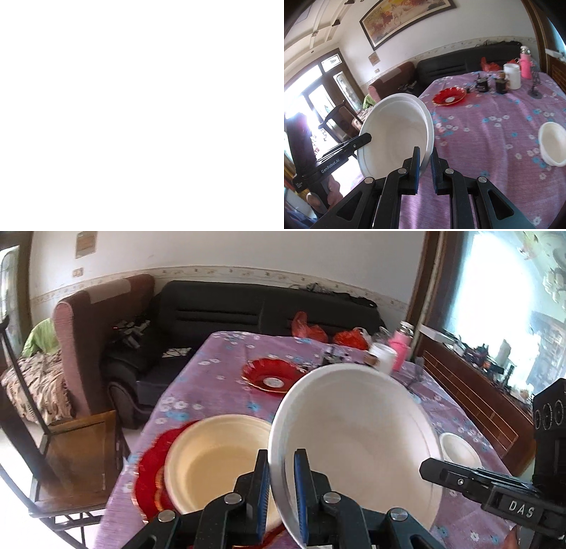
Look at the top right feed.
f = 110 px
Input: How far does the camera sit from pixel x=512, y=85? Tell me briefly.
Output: Looking through the camera, pixel x=512, y=85 is about 1.1 feet away.
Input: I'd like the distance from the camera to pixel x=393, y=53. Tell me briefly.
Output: The distance from the camera to pixel x=393, y=53 is 6.0 feet.
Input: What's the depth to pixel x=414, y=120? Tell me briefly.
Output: Measured from the camera, pixel x=414, y=120 is 0.6 feet away.
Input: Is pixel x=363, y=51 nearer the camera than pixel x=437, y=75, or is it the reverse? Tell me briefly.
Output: For pixel x=363, y=51 versus pixel x=437, y=75, closer to the camera is pixel x=437, y=75.
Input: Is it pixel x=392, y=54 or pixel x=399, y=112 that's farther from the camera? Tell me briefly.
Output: For pixel x=392, y=54 versus pixel x=399, y=112, the deeper object is pixel x=392, y=54.
